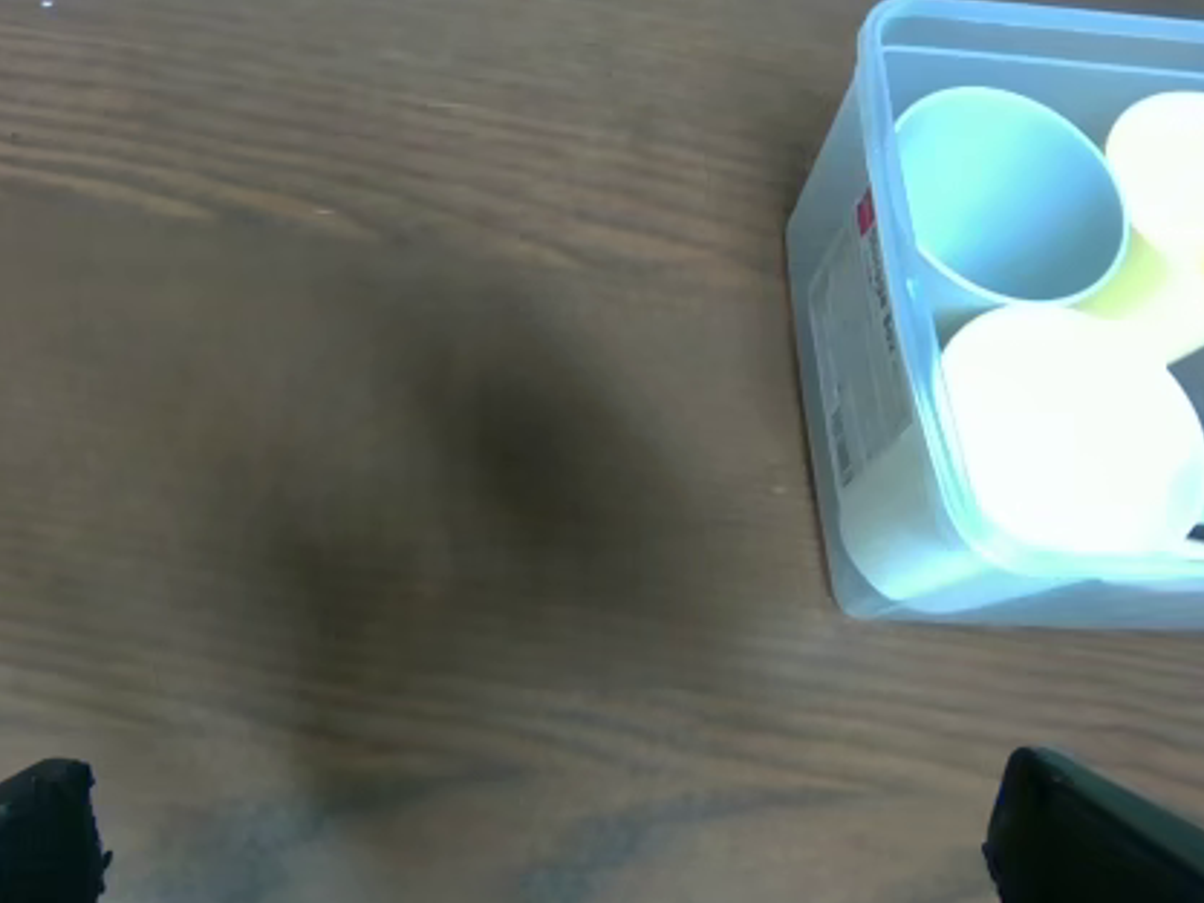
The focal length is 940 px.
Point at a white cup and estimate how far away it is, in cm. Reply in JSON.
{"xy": [1075, 425], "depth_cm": 24.3}
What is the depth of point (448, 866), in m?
0.27
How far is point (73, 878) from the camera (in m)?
0.10
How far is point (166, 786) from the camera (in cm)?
26.8
